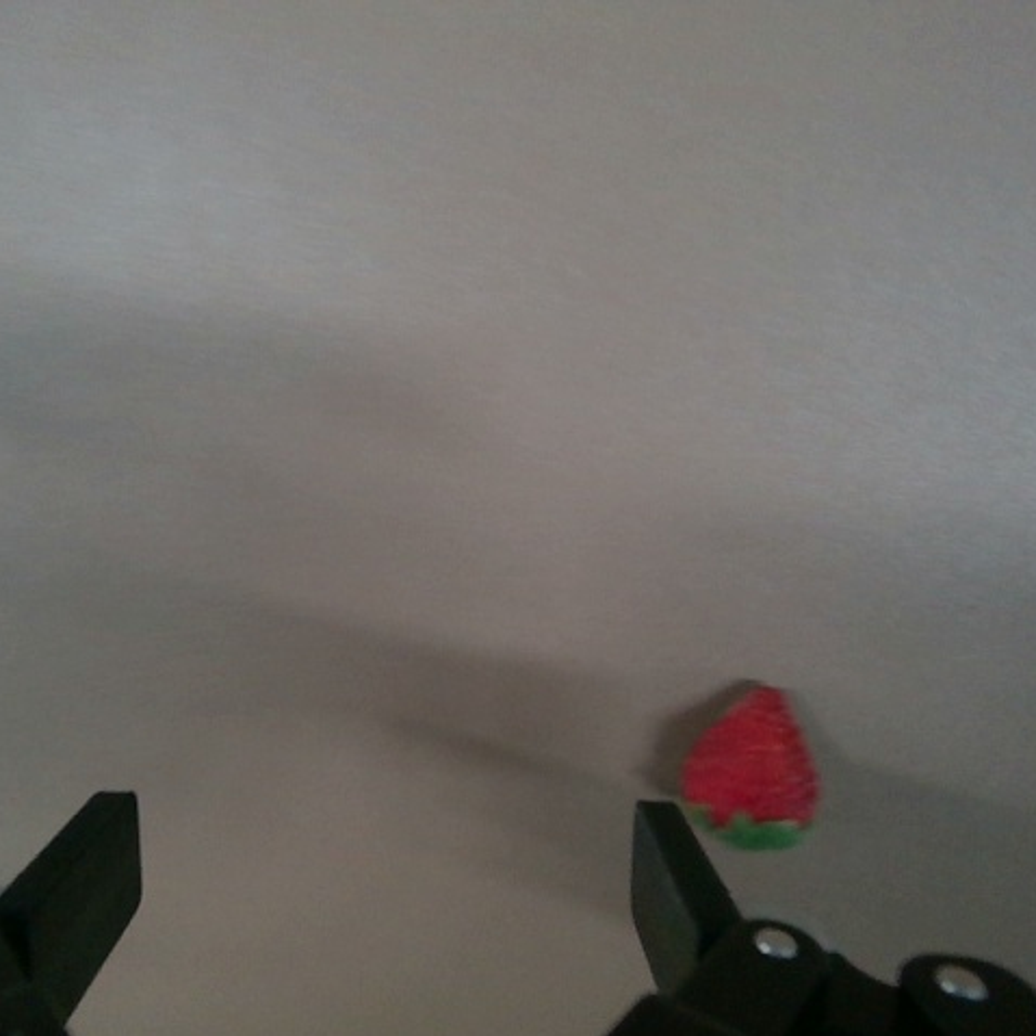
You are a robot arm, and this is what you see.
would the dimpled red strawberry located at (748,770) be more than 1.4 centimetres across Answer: yes
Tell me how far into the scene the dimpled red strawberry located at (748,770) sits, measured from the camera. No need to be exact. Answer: 0.20 metres
